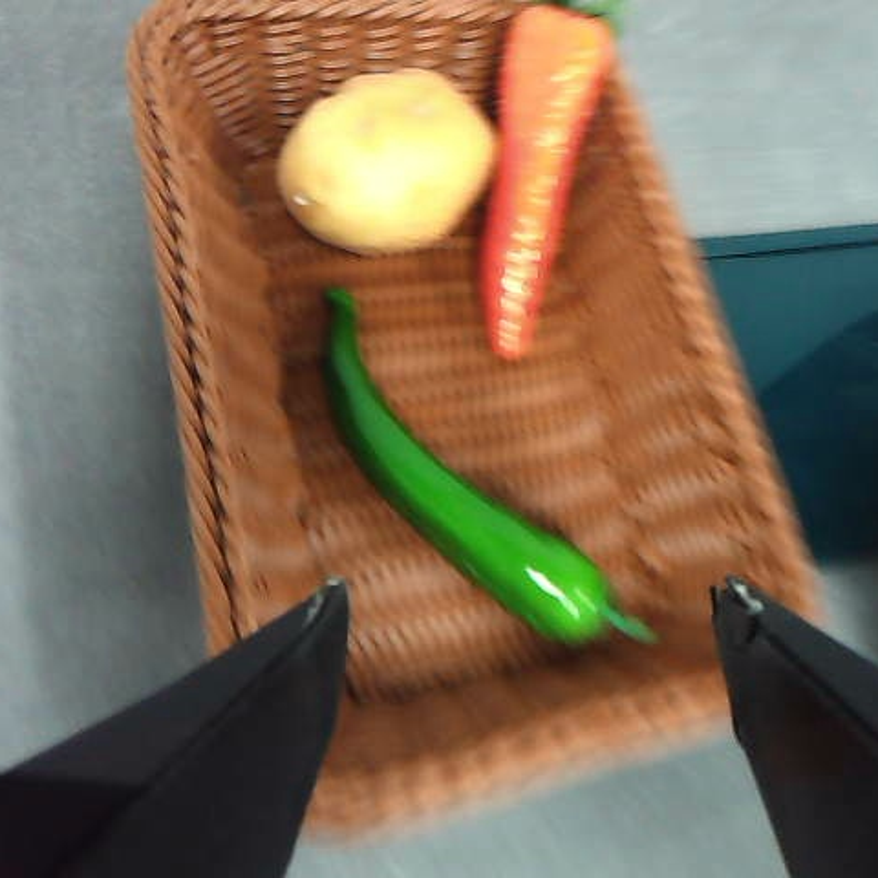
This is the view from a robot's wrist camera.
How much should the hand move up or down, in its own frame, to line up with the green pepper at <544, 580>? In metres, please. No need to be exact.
down 0.08 metres
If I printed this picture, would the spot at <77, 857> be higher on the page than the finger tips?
nope
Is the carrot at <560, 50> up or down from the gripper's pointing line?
up
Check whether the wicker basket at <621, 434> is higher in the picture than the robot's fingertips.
yep
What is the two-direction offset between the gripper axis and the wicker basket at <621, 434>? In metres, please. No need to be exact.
right 0.04 metres / down 0.05 metres
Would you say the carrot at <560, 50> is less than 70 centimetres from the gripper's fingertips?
yep
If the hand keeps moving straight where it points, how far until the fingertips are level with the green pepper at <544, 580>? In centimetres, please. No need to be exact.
15 centimetres
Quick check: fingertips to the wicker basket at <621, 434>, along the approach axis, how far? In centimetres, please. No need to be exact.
23 centimetres
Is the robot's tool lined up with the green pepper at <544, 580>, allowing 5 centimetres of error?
nope
